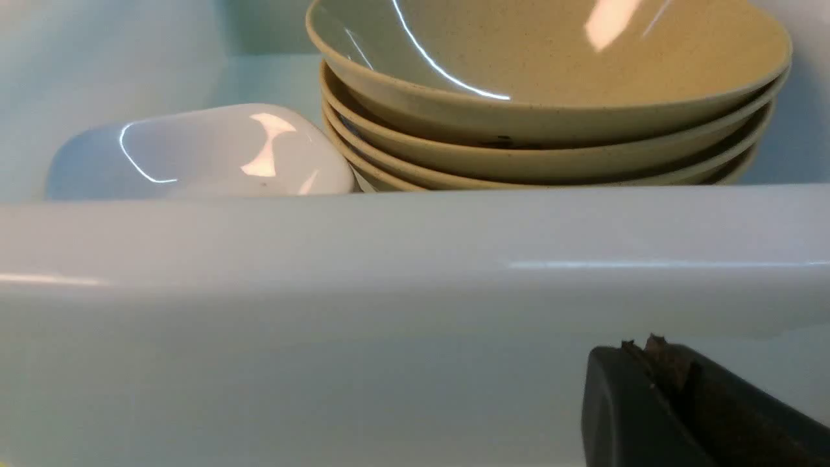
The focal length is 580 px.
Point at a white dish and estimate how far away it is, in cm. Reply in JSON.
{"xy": [246, 150], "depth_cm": 30.6}
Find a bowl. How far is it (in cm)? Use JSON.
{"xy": [480, 72], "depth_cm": 37.4}
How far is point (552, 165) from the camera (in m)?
0.233
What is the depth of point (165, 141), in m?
0.301
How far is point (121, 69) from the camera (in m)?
0.374
